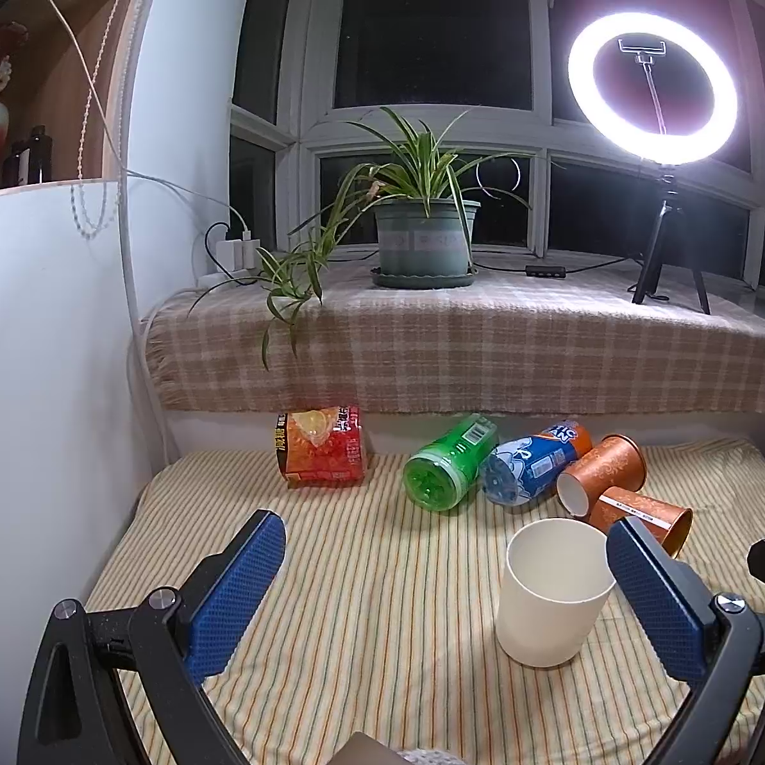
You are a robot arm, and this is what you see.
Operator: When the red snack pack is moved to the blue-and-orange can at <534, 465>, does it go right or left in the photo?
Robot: Right.
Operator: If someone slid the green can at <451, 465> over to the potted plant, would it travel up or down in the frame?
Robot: Up.
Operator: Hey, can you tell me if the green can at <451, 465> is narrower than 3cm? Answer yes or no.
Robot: No.
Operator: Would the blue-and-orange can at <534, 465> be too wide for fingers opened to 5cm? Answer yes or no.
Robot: Yes.
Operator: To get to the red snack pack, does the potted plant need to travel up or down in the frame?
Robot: Down.
